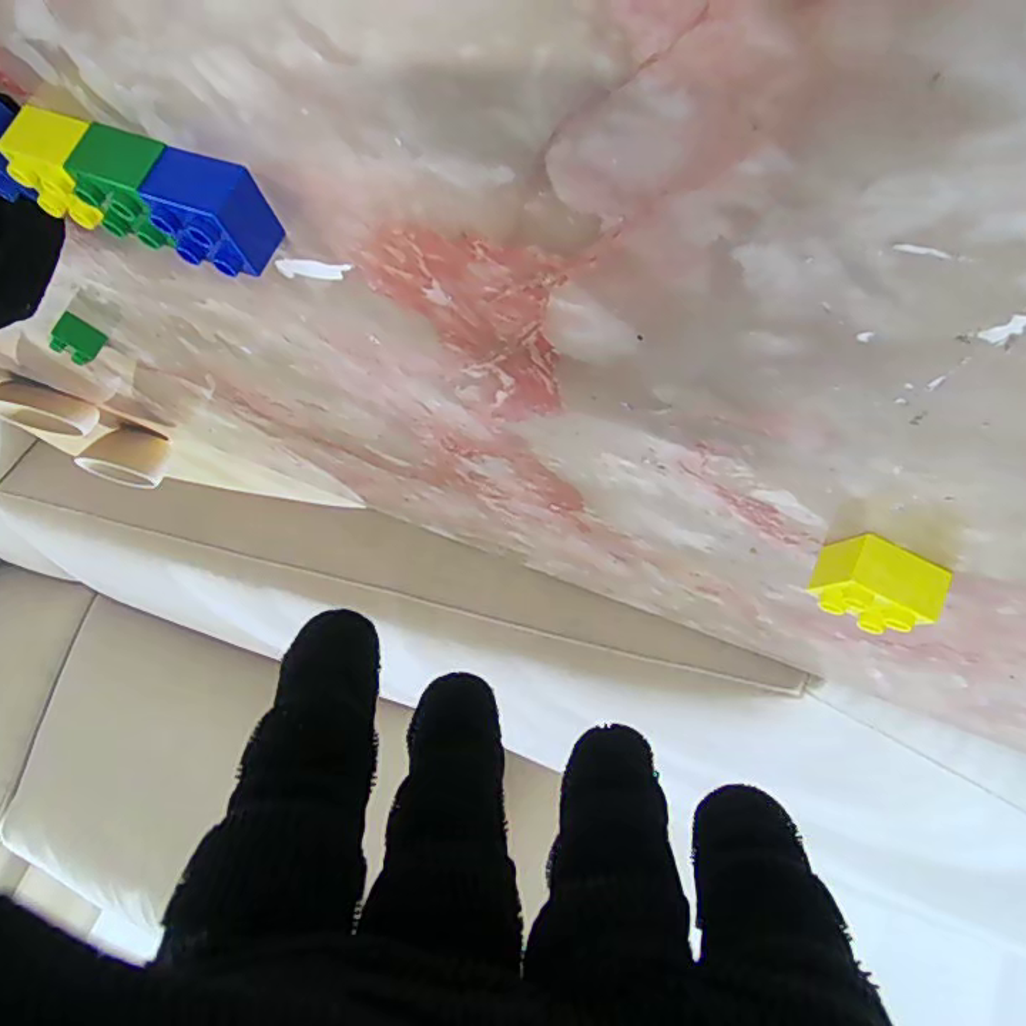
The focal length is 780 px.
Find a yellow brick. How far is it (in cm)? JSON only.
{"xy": [875, 582], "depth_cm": 26.4}
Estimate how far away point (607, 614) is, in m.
0.528
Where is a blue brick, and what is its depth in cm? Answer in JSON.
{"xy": [210, 208], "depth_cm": 22.8}
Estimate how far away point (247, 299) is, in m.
0.325
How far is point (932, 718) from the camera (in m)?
0.434
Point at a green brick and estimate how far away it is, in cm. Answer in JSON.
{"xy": [114, 154], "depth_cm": 24.3}
